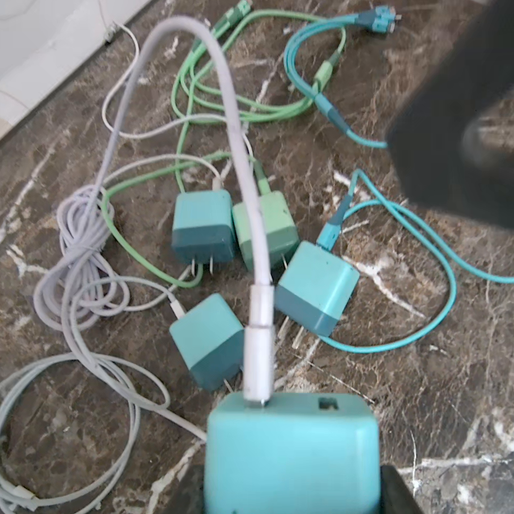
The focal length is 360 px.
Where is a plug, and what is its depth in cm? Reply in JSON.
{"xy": [207, 334], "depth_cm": 22.6}
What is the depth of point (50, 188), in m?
0.313
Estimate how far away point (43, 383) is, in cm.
25.2
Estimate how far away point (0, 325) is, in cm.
27.1
